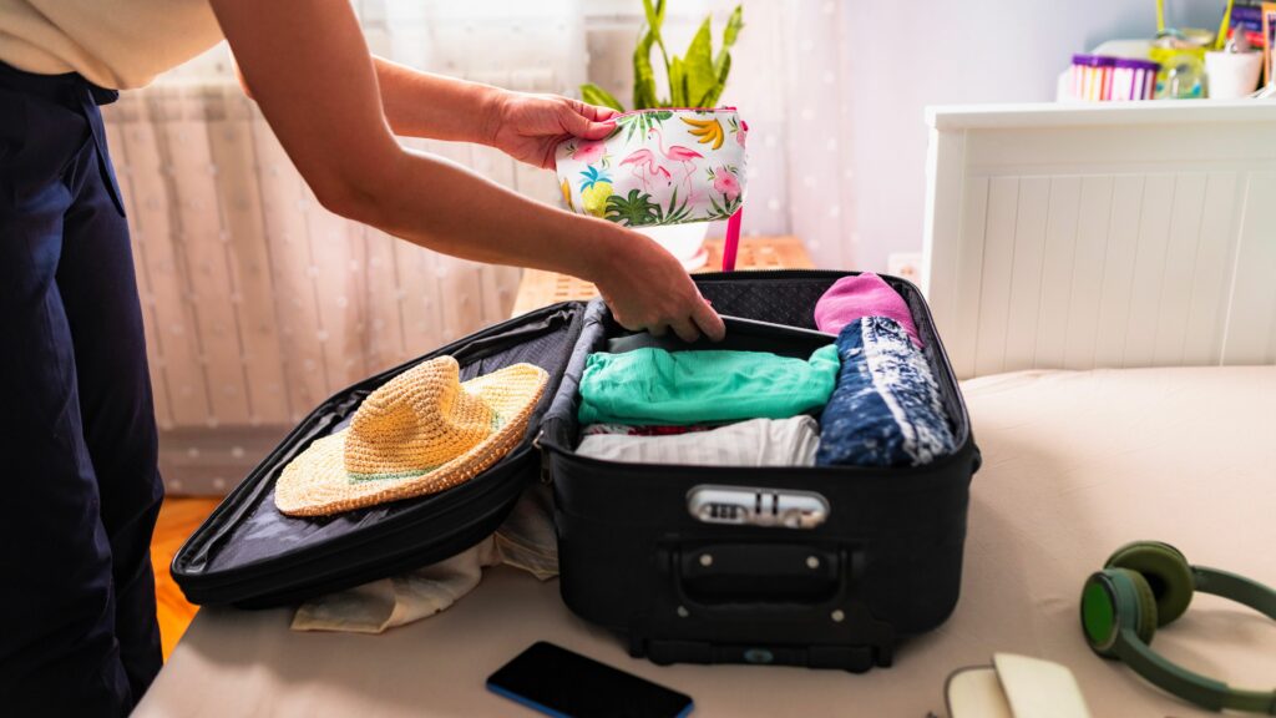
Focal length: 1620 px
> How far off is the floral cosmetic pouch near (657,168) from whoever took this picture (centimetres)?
That's 172.8 centimetres.
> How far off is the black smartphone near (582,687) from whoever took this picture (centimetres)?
That's 127.4 centimetres.
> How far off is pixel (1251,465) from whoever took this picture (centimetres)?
That's 160.9 centimetres.
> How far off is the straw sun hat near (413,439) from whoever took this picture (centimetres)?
That's 143.1 centimetres.
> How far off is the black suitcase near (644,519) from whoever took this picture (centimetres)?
That's 128.4 centimetres.
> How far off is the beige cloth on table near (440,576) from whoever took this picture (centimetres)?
That's 140.6 centimetres.
